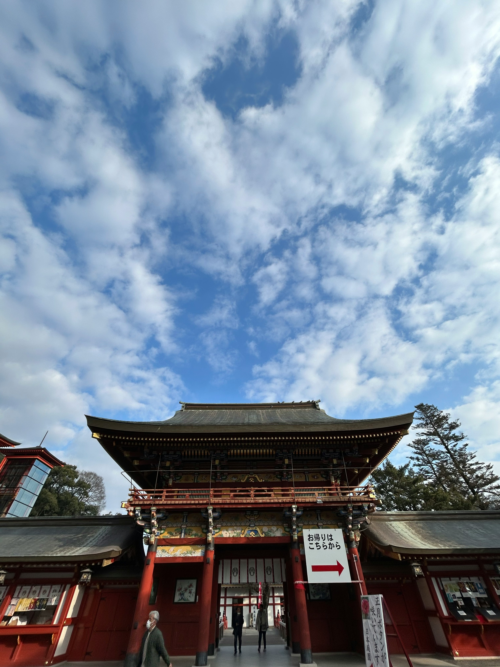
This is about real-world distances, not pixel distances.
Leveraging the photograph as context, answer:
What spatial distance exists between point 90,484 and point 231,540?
4628 centimetres

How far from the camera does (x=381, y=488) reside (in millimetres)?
34094

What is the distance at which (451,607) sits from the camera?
41.7 ft

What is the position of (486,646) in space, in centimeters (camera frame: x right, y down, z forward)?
(887, 1175, 1196)

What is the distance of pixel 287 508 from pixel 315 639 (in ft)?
20.5

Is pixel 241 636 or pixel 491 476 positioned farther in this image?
pixel 491 476

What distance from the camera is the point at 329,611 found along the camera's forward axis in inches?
571

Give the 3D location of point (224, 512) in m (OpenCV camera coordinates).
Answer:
(-1.09, 7.68, 13.70)

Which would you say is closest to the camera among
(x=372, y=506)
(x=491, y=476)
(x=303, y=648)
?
(x=303, y=648)

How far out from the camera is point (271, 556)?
15297 millimetres

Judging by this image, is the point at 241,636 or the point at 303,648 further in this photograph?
the point at 241,636

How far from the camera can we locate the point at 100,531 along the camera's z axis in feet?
50.7

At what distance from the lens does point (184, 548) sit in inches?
520

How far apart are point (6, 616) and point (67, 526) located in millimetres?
3898

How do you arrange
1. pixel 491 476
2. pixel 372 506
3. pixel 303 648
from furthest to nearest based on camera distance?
pixel 491 476, pixel 372 506, pixel 303 648

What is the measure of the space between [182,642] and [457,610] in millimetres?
11427

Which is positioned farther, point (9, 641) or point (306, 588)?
point (306, 588)

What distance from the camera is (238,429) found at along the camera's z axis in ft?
47.6

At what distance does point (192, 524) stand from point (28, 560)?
21.0 feet

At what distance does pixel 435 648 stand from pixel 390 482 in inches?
878

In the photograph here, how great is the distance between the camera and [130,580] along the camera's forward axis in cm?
1412

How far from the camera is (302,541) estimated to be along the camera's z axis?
13367 mm

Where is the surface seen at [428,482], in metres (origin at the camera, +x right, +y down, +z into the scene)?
(21.44, 17.92, 38.31)
